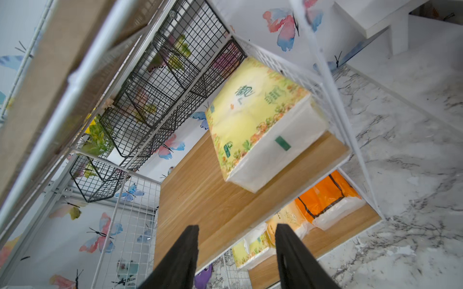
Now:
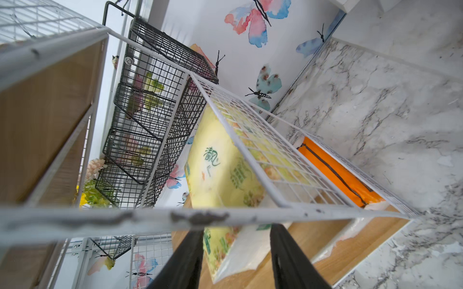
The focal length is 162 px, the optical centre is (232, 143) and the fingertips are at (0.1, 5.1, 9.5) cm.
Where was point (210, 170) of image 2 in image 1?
[241, 100]
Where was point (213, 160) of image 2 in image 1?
[246, 93]
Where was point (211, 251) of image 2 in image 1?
[231, 154]
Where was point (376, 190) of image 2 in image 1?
[355, 187]
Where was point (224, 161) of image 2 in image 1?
[259, 90]
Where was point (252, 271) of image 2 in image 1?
[252, 194]
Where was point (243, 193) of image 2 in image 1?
[275, 105]
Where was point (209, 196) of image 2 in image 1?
[238, 116]
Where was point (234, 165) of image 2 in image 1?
[269, 90]
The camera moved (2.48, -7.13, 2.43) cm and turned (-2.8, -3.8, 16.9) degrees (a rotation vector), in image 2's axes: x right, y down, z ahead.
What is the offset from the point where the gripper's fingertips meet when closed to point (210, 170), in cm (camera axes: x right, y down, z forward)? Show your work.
Match in image 1: (241, 100)
Lens distortion: small
With the camera's turn undone = (241, 100) rotated by (2.8, 3.8, -16.9) degrees = (238, 89)
Disparity in y = 89 - 170 = -81 px
Pixels from centre = 89 - 143 = -54 px
Depth = (focal length * move down - pixels from centre * move ahead) / disparity = (162 * (-7.13) - (-54) * 2.43) / (-81) = (-1155.06 - (-131.22)) / (-81) = -1023.84 / (-81) = 12.6 cm
Right of the camera = (x - centre x) * depth / focal length = (210 - 232) * 12.6 / 162 = -1.7 cm
Down from the camera = (y - centre y) * depth / focal length = (170 - 143) * 12.6 / 162 = 2.1 cm
From the fingertips = (right, down, depth) - fingertips = (-1.7, 2.1, 12.6) - (0.1, 5.1, 9.5) = (-1.8, -3.0, 3.1) cm
Would closing now pinch that exact spot? no
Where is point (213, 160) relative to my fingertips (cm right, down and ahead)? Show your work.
Match in image 1: (246, 93)
Lens distortion: small
With the camera's turn undone = (246, 93) rotated by (2.8, 3.8, -16.9) degrees = (240, 80)
Disparity in y = 80 - 160 = -80 px
Pixels from centre = 80 - 143 = -63 px
Depth = (focal length * move down - pixels from centre * move ahead) / disparity = (162 * (-7.13) - (-63) * 2.43) / (-80) = (-1155.06 - (-153.09)) / (-80) = -1001.97 / (-80) = 12.5 cm
Right of the camera = (x - centre x) * depth / focal length = (213 - 232) * 12.5 / 162 = -1.5 cm
Down from the camera = (y - centre y) * depth / focal length = (160 - 143) * 12.5 / 162 = 1.3 cm
From the fingertips = (right, down, depth) - fingertips = (-1.5, 1.3, 12.5) - (0.1, 5.1, 9.5) = (-1.6, -3.8, 3.0) cm
Would closing now pinch that exact spot? no
